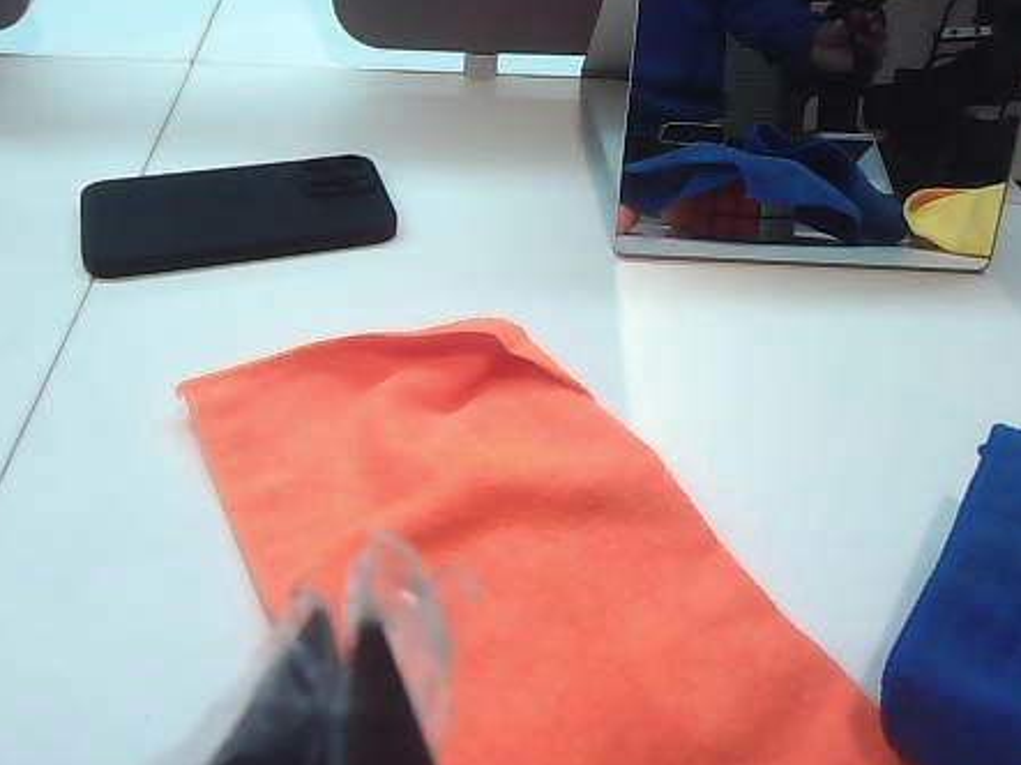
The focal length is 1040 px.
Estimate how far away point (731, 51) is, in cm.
51.7
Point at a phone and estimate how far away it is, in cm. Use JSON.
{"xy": [240, 213], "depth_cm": 55.8}
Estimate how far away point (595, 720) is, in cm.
31.7
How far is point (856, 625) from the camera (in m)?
0.370
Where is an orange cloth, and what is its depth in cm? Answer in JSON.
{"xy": [623, 660], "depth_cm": 33.6}
